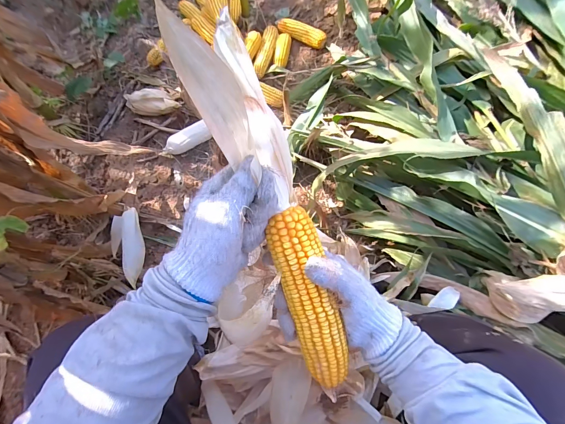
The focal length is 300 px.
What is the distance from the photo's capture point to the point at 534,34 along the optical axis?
818 mm

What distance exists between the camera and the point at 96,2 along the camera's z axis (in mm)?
1140

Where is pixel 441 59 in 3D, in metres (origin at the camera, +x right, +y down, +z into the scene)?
(0.398, -0.386, 0.766)

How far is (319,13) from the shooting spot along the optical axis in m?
1.038

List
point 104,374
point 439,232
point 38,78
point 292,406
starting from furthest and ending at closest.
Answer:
point 38,78, point 439,232, point 292,406, point 104,374

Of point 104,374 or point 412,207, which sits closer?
point 104,374

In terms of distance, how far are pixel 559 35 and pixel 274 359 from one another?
40.31 inches

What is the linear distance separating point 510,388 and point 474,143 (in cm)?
53.6

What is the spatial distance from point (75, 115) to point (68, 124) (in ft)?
0.317

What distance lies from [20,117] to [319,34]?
851 mm

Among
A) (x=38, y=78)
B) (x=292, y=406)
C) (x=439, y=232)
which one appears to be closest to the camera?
(x=292, y=406)

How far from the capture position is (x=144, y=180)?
898 millimetres

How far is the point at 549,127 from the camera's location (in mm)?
555

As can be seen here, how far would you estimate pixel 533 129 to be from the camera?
0.573 meters

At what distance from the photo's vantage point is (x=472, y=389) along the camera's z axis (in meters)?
0.293

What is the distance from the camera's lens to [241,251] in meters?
0.279

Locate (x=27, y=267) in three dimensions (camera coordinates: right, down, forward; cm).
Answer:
(-48.0, 10.3, 54.0)

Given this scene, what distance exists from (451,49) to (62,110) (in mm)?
1193

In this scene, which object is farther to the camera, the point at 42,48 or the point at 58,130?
the point at 58,130

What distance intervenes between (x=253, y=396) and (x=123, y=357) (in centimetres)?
48.5

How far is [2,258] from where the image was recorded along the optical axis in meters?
0.494

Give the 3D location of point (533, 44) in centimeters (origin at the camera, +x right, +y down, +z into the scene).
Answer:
(67.0, -45.0, 82.6)

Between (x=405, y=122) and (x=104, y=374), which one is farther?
(x=405, y=122)
